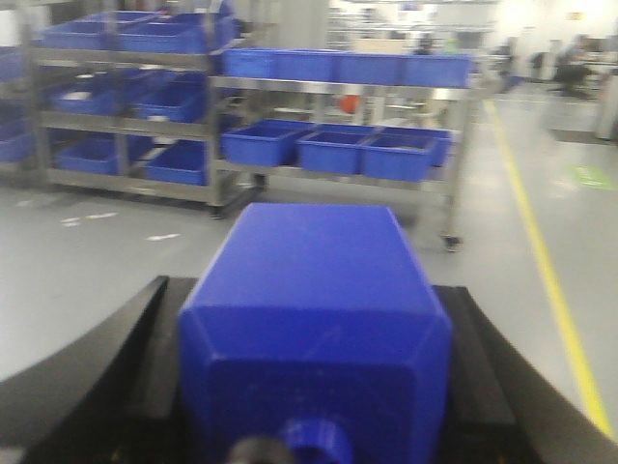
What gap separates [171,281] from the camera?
0.114 m

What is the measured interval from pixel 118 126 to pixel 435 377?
2.932m

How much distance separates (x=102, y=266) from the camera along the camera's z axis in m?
2.100

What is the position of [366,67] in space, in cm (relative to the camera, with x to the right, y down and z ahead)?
(34.5, -69.1, 232.5)

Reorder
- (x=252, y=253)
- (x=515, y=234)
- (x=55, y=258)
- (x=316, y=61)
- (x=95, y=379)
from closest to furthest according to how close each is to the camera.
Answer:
(x=95, y=379)
(x=252, y=253)
(x=55, y=258)
(x=316, y=61)
(x=515, y=234)

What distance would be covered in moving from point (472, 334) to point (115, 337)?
0.067m

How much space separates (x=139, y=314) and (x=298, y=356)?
1.44 inches

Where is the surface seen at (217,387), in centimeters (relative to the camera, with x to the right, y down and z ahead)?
(-1.2, 2.8, 7.6)

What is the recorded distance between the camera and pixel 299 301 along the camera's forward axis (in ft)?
0.272

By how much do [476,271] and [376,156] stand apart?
2.422 feet

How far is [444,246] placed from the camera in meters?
2.566

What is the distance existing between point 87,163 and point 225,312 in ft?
10.180

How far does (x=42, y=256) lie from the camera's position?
216.6 cm

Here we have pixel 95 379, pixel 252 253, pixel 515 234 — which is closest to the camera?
pixel 95 379

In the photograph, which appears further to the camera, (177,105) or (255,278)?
(177,105)

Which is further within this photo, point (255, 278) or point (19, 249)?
point (19, 249)

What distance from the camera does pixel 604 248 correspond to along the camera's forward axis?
254.4cm

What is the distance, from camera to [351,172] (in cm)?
245.8

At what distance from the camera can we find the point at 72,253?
2203mm

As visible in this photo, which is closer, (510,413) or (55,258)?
(510,413)

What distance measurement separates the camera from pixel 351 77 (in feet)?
7.733

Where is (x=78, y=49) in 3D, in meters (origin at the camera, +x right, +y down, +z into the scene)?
(-1.154, -0.856, 2.590)

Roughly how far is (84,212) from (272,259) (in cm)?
283.1
